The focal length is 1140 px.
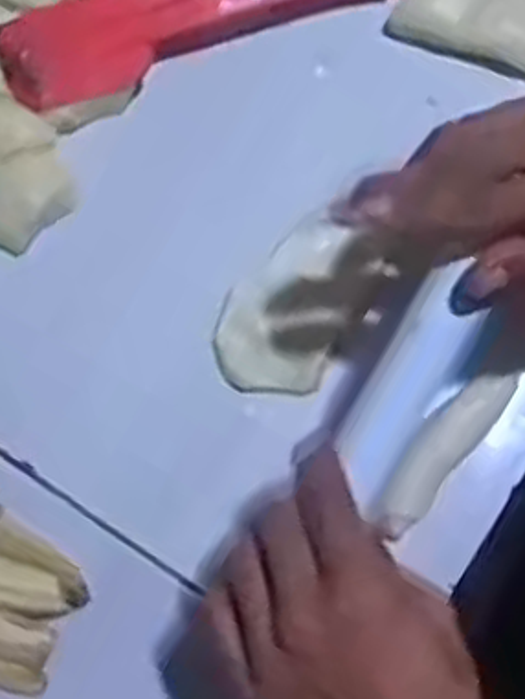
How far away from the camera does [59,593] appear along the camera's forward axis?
1.647 feet

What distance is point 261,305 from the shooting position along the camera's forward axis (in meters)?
0.533

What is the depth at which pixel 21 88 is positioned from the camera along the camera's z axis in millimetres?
535

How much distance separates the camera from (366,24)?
60.5 cm

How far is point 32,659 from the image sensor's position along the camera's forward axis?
1.650 ft

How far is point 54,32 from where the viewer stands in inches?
20.88

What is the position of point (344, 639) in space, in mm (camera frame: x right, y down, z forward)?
(28, 98, 390)

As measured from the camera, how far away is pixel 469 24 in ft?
1.812

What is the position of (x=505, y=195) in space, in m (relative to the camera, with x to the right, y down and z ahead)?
(0.089, -0.057, 0.414)

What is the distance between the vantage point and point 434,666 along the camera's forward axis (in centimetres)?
39.3

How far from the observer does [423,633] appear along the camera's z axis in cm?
40.1

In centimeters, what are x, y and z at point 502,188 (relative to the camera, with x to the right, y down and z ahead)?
(8.8, -5.9, 41.4)

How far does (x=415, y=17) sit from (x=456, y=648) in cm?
30.6
